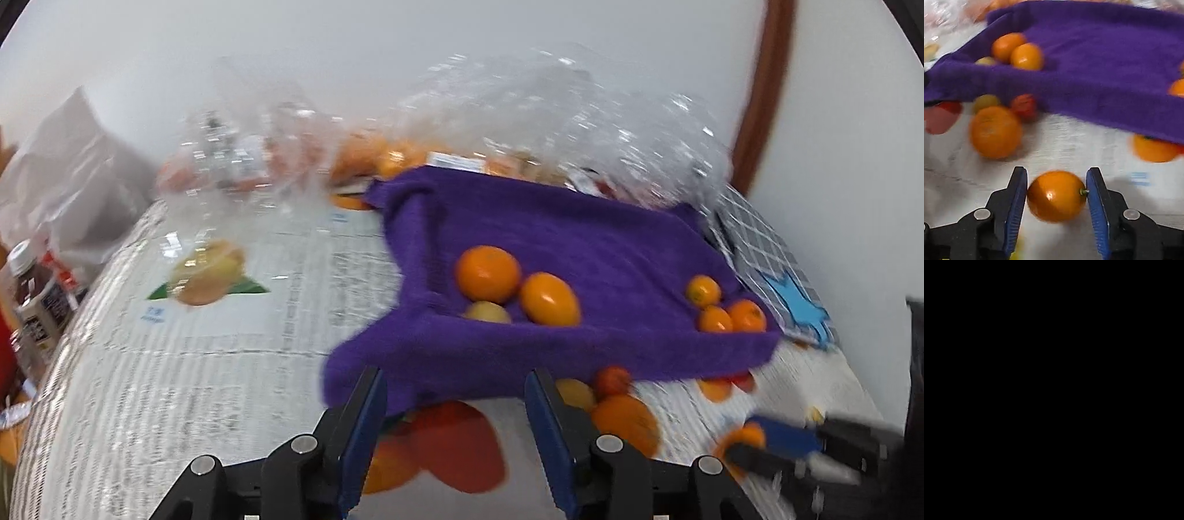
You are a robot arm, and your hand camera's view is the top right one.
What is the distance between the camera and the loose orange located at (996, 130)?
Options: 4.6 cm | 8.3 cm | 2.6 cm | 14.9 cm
14.9 cm
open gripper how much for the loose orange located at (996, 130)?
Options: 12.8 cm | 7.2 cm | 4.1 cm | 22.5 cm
4.1 cm
